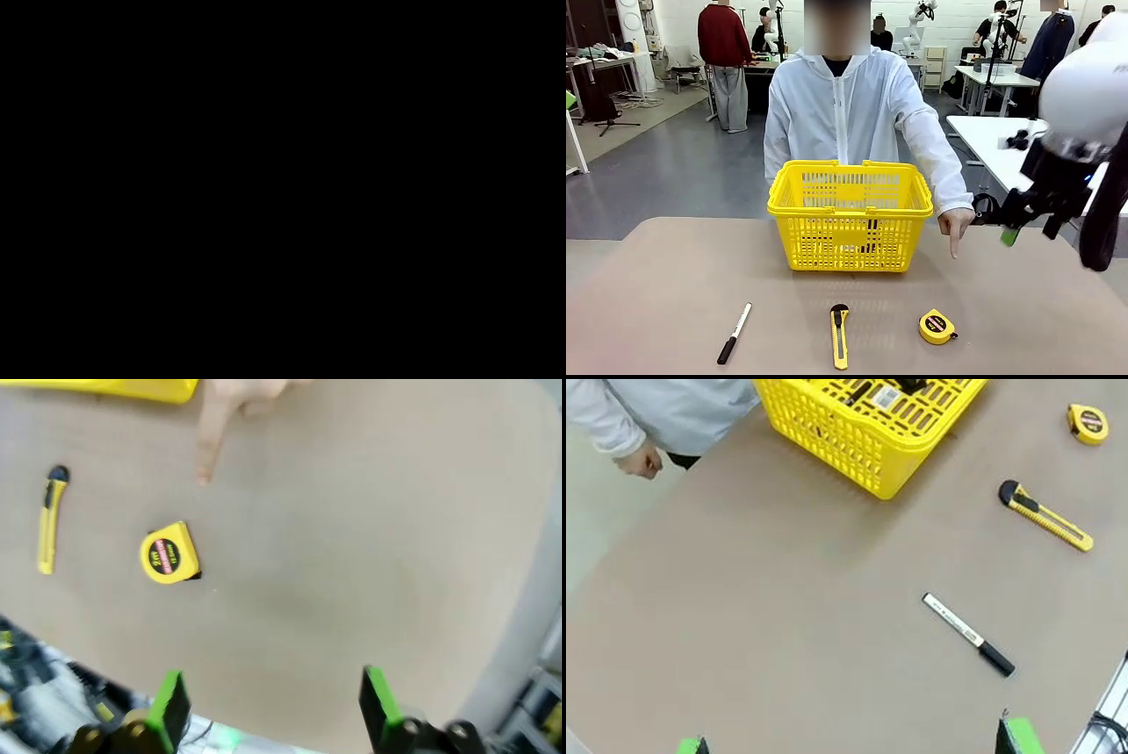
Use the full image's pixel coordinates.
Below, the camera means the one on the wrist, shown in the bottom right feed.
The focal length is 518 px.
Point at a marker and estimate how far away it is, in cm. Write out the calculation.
Location: (965, 634)
Edges: (924, 595), (1011, 672)
Apparent size = √((1011 - 924)² + (672 - 595)²) = 116 px
Actual size ≈ 13.7 cm
Depth = focal length × actual size / apparent size = 518 × 13.7 / 116 = 61.2 cm
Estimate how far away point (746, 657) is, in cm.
58.1
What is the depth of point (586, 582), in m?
0.61
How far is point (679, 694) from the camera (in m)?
0.57
